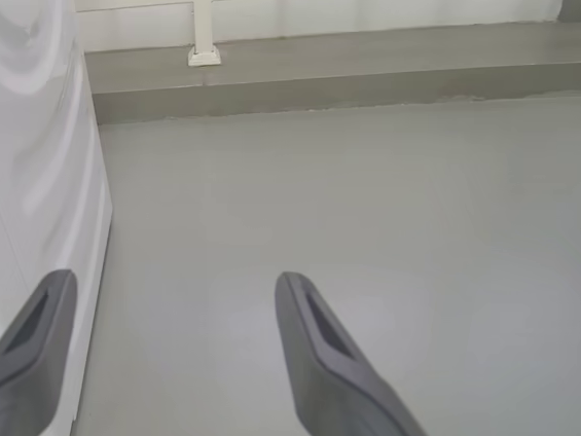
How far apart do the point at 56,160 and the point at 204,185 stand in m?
0.41

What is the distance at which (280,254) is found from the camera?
73.8 cm

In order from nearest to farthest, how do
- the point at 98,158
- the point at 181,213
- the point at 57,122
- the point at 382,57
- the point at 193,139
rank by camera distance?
the point at 57,122 → the point at 98,158 → the point at 181,213 → the point at 193,139 → the point at 382,57

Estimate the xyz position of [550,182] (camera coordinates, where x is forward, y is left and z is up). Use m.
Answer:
(0.915, -0.397, 0.054)

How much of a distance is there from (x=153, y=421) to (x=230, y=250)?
29.0 centimetres

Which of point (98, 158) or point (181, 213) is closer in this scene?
point (98, 158)

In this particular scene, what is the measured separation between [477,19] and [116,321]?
108.3 centimetres

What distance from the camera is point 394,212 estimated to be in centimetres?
83.1

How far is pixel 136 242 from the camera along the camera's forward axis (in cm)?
73.5

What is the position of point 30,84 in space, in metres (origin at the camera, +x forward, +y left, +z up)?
(0.400, 0.221, 0.117)

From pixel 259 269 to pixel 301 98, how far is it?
0.49m

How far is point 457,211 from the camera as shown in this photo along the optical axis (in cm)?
84.2

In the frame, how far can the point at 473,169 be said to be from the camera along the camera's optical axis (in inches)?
36.93

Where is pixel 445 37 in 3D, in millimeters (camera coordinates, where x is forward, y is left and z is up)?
(1232, -324, 393)

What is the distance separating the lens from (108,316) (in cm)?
61.7

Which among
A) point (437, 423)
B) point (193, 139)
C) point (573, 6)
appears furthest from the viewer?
point (573, 6)

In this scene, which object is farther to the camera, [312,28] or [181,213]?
[312,28]

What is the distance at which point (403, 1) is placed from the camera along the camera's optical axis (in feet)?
4.01

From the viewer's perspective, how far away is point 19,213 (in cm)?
36.4

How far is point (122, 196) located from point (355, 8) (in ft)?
2.33

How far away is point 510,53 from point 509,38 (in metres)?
0.09

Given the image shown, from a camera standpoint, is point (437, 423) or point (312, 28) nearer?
point (437, 423)

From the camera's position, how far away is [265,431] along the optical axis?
0.52 meters
